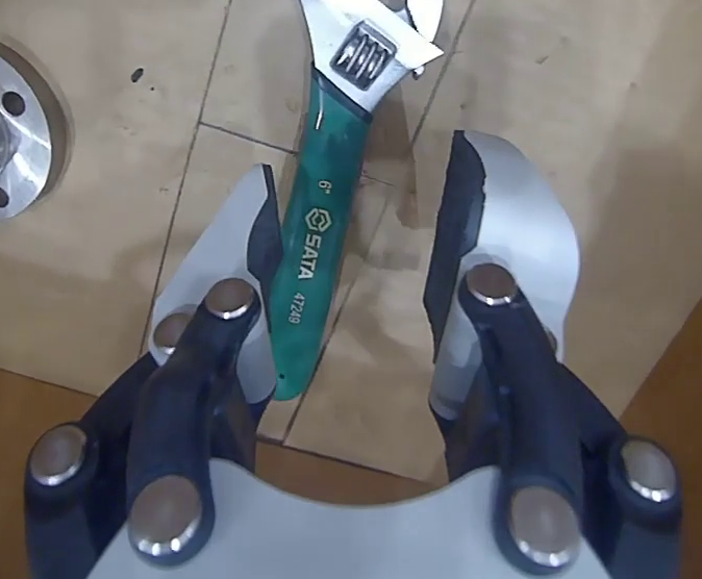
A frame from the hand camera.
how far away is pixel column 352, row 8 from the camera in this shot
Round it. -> The camera is separated from pixel column 352, row 8 by 12 cm.
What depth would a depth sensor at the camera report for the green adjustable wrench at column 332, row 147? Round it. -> Seen from the camera, the green adjustable wrench at column 332, row 147 lies at a depth of 13 cm.
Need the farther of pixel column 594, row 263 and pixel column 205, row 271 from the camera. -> Between pixel column 594, row 263 and pixel column 205, row 271, the more distant from the lens is pixel column 594, row 263.
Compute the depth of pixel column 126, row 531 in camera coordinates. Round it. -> Along the camera's viewing axis, pixel column 126, row 531 is 6 cm out.
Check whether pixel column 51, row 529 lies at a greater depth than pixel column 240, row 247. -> nope
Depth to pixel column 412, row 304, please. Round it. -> Along the camera's viewing axis, pixel column 412, row 304 is 17 cm out.
